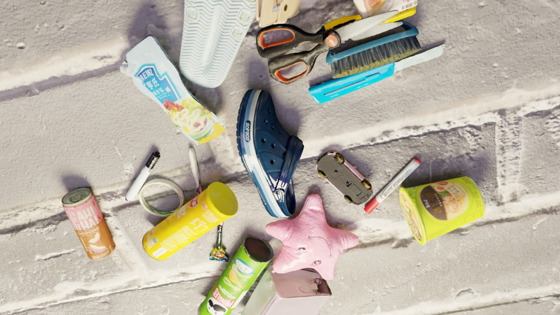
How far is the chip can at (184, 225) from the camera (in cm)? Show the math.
Edge pixels: (145, 251), (233, 192)
Actual size across the line of sight ≈ 20.4 cm
Size in the image = sqrt((233 - 145)^2 + (251 - 192)^2) = 106 px
Focal length ≈ 400 px
Distance = focal length * actual size / size in the image = 400 * 20.4 / 106 = 77.0 cm
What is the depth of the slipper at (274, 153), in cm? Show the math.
Edge pixels: (241, 100), (295, 210)
Actual size across the line of sight ≈ 21.0 cm
Size in the image = sqrt((295 - 241)^2 + (210 - 100)^2) = 123 px
Distance = focal length * actual size / size in the image = 400 * 21.0 / 123 = 68.3 cm
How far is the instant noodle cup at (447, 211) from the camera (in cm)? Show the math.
Edge pixels: (405, 219), (476, 186)
Actual size across the line of sight ≈ 14.6 cm
Size in the image = sqrt((476 - 405)^2 + (219 - 186)^2) = 78 px
Distance = focal length * actual size / size in the image = 400 * 14.6 / 78 = 74.9 cm
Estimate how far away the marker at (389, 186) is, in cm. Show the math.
Edge pixels: (365, 211), (419, 158)
Actual size across the line of sight ≈ 14.4 cm
Size in the image = sqrt((419 - 365)^2 + (211 - 158)^2) = 76 px
Distance = focal length * actual size / size in the image = 400 * 14.4 / 76 = 75.8 cm
